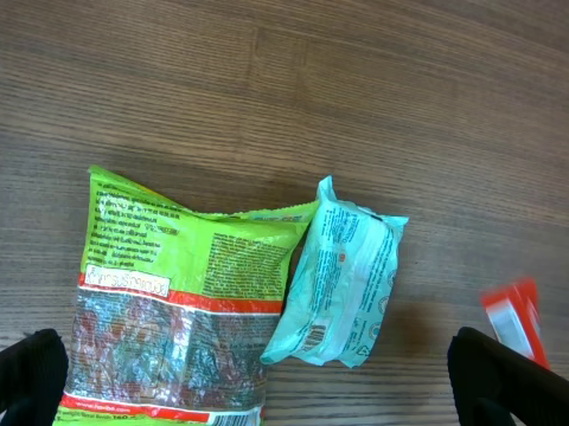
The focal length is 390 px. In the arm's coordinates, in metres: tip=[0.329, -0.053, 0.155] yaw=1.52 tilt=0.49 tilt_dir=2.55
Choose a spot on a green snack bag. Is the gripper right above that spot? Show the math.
Green snack bag: pixel (183, 271)
Going straight down, the gripper lands at: (195, 261)
Gap right in the image ≈ -0.008 m
Gap up in the image ≈ -0.005 m
Image right, in the arm's axes = (cos(yaw), sin(yaw)) = (cos(1.52), sin(1.52)) = (0.051, 0.999)
Image up, in the arm's axes = (-sin(yaw), cos(yaw)) = (-0.999, 0.051)
Move = gap right × image right + gap up × image up = -0.008 × (0.051, 0.999) + (-0.005) × (-0.999, 0.051) = (0.005, -0.008) m
New position = tip + move = (0.329, -0.053) + (0.005, -0.008) = (0.334, -0.061) m
Distance to move = √(0.005² + (-0.008)²) = 0.009 m
Lined up (within 0.02 m)? 0.009 < 0.02, so yes
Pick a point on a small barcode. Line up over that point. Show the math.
Small barcode: pixel (314, 337)
Going straight down, the gripper lands at: (195, 261)
Gap right in the image ≈ 0.075 m
Gap up in the image ≈ -0.050 m
Image right, in the arm's axes = (cos(yaw), sin(yaw)) = (cos(1.52), sin(1.52)) = (0.051, 0.999)
Image up, in the arm's axes = (-sin(yaw), cos(yaw)) = (-0.999, 0.051)
Move = gap right × image right + gap up × image up = 0.075 × (0.051, 0.999) + (-0.050) × (-0.999, 0.051) = (0.054, 0.072) m
New position = tip + move = (0.329, -0.053) + (0.054, 0.072) = (0.383, 0.019) m
Distance to move = √(0.054² + 0.072²) = 0.090 m
Lined up already (within 0.02 m)? 0.090 ≥ 0.02, so no
